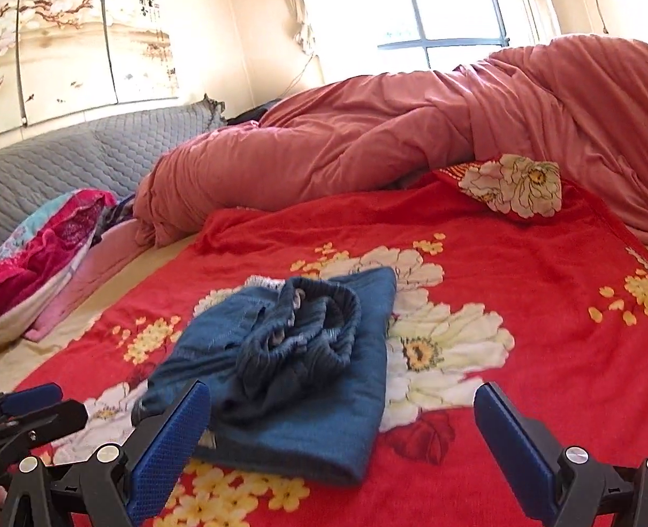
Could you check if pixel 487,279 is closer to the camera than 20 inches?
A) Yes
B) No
A
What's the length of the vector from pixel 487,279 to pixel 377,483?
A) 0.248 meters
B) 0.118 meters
A
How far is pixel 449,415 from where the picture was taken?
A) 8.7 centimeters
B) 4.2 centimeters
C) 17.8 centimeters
C
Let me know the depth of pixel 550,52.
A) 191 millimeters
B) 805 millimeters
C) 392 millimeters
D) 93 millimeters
C
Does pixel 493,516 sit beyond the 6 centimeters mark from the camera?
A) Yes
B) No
A
